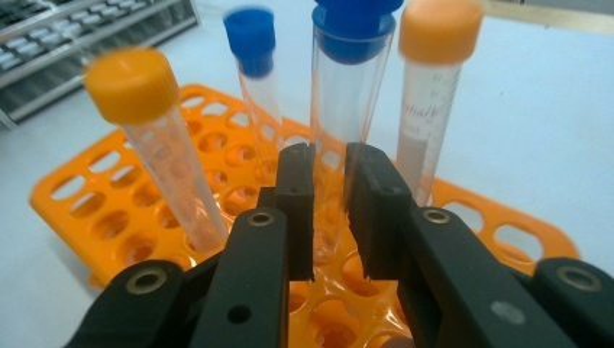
Could you estimate how far point x=436, y=326 is from the camera?
A) 67 millimetres
B) 110 millimetres
A
Could you estimate how far the blue-capped tube at x=346, y=109 is from the camera?
A) 67 millimetres
B) 35 millimetres
A
Could you estimate how far point x=348, y=279 is from the camera?
A) 124 millimetres
B) 285 millimetres
C) 188 millimetres
A
Could you estimate how far point x=168, y=96 is from the camera?
A) 23 millimetres
B) 155 millimetres
C) 43 millimetres
D) 82 millimetres
D
